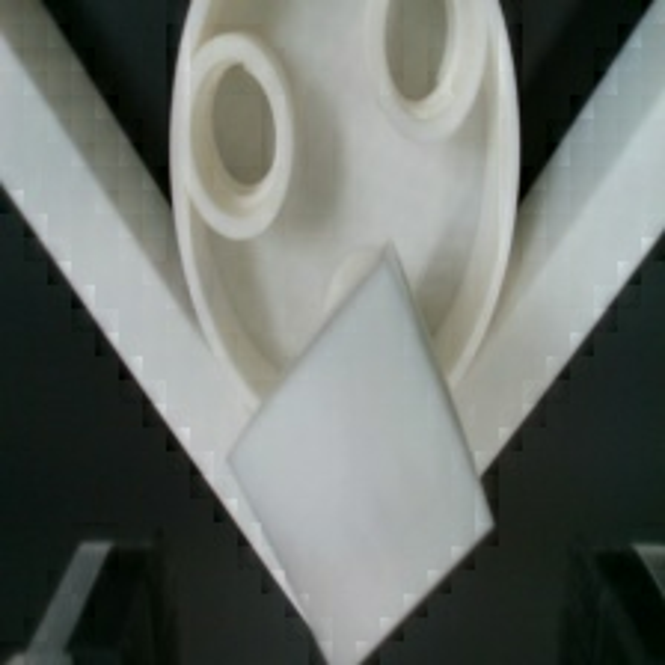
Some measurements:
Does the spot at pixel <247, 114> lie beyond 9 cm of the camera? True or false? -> True
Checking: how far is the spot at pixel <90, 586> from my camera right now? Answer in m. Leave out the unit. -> 0.073
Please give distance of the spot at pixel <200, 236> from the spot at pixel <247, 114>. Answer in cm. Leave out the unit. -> 2.8
